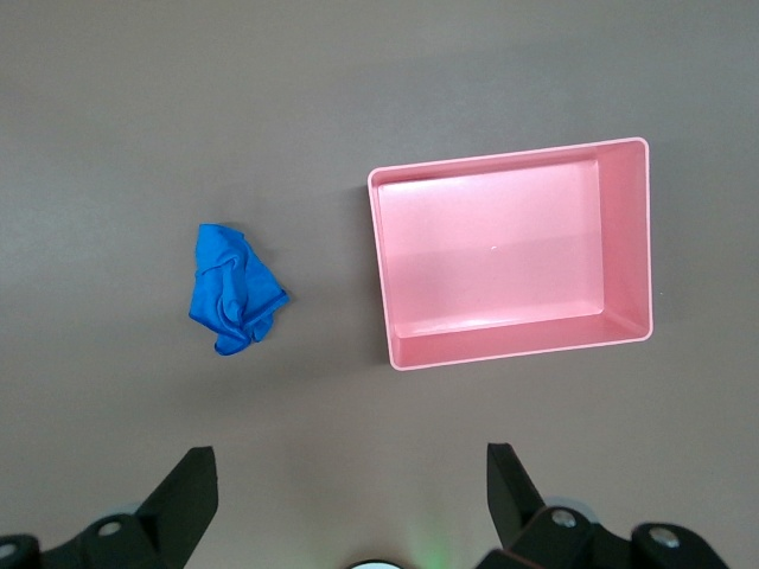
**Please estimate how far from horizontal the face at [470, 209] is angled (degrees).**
1 deg.

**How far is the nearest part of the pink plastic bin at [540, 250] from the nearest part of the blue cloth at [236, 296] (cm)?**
12.4 cm.

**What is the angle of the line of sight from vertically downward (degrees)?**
10 deg.

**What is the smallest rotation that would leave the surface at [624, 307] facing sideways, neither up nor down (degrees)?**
8 deg.

